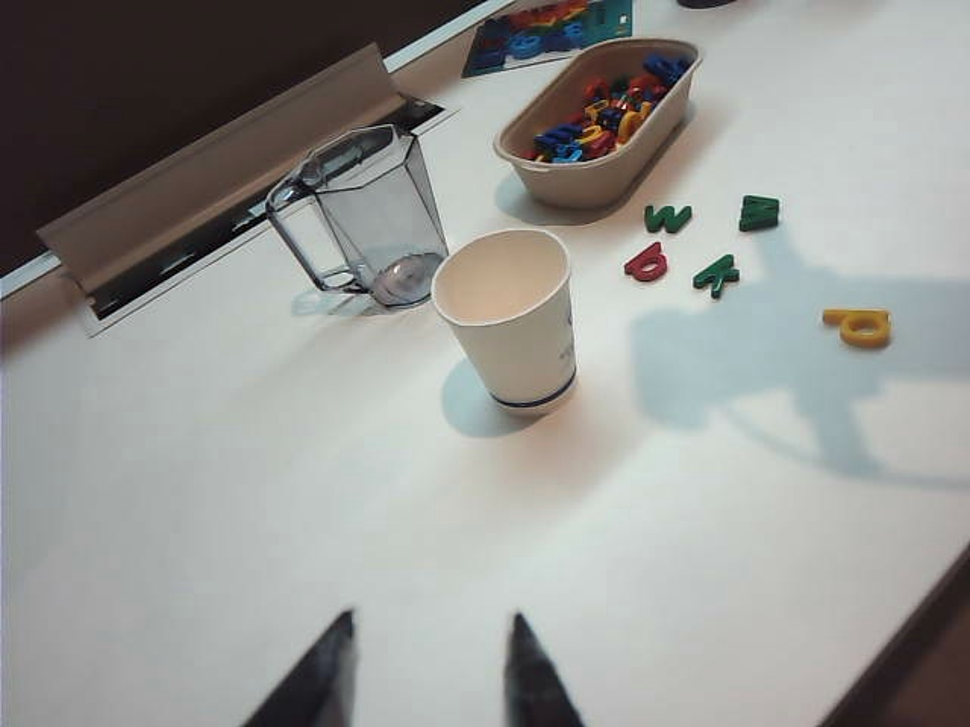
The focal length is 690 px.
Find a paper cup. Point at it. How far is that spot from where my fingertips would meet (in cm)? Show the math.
Where the fingertips would meet: at (430, 641), depth ≈ 9.5 cm
Paper cup: at (500, 291), depth ≈ 39.0 cm
Ahead = object depth − fingertip depth = 39.0 − 9.5 = 29.5 cm
Right of the fingertips ≈ 1.1 cm
Down from the fingertips ≈ -8.0 cm
Total distance = √(ahead² + right² + down²) = √(29.5² + 1.1² + (-8.0)²) = 30.6 cm
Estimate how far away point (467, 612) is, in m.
0.320
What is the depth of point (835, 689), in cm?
26.2
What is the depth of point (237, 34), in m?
0.654
